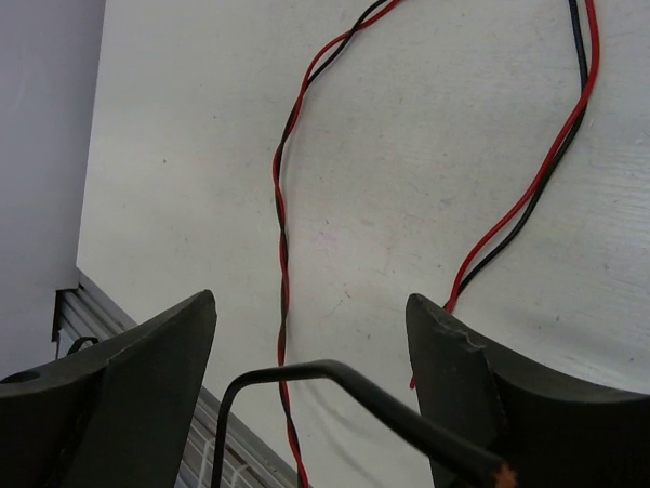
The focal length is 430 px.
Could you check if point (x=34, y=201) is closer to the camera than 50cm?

No

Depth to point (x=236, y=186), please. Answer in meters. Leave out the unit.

0.399

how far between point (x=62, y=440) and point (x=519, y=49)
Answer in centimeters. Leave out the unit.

25.8

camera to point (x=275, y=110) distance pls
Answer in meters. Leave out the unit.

0.364

